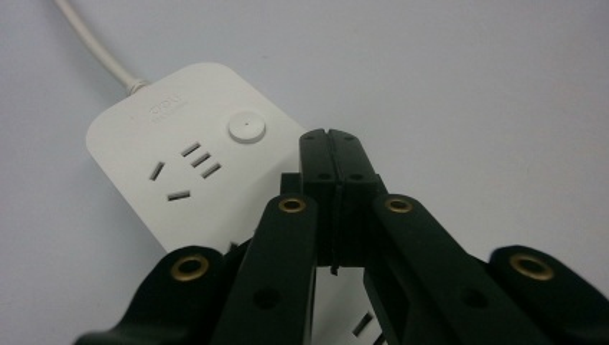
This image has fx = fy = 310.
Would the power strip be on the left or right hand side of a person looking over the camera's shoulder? left
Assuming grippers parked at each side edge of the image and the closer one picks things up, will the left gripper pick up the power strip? yes
